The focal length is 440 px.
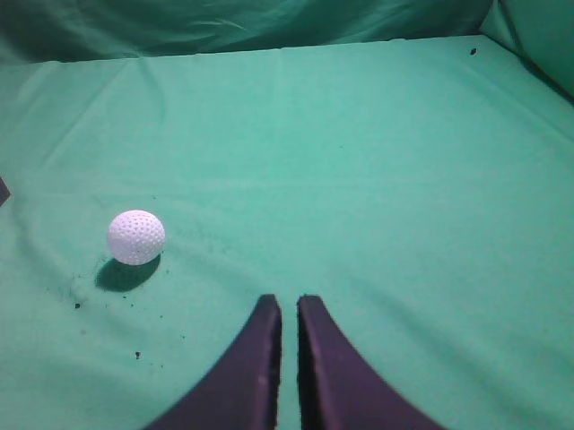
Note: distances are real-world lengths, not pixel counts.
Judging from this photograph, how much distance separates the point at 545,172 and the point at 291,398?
0.274 m

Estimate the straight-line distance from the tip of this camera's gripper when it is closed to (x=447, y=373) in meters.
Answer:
0.150

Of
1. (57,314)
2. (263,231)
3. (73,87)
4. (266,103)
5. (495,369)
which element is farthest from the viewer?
(73,87)

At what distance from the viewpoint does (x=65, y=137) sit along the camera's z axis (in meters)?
0.476

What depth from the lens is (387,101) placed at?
48.0cm

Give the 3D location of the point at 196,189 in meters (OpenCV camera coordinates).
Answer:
(-0.079, -0.008, 0.378)

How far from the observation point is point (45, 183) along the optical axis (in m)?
0.408

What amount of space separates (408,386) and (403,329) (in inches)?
1.34

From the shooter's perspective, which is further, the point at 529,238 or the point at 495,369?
the point at 529,238

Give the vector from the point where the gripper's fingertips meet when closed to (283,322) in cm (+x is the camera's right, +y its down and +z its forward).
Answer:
(-0.2, 4.8, 14.0)

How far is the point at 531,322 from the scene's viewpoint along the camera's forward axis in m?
0.248

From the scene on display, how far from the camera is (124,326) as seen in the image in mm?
270

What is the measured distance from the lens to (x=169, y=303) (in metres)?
0.281

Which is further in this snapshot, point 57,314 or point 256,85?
point 256,85

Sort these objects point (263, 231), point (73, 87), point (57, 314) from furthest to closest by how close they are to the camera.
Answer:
point (73, 87)
point (263, 231)
point (57, 314)

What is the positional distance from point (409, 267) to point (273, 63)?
1.299ft

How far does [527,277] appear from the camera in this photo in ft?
0.900

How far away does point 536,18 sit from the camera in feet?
1.666

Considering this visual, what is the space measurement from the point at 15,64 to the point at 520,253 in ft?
2.416

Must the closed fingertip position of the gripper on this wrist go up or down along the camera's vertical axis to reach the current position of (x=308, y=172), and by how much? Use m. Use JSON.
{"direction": "up", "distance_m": 0.049}

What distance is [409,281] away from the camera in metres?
0.278

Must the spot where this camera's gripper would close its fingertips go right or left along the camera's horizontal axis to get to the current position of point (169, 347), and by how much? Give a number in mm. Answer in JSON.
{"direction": "left", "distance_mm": 68}

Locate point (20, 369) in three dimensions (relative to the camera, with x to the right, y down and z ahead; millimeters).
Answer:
(-153, 97, 251)

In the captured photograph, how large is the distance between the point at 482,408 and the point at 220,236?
7.76 inches

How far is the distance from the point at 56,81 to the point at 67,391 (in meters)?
0.503

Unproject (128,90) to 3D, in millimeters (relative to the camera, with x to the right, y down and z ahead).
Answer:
(-204, -139, 564)
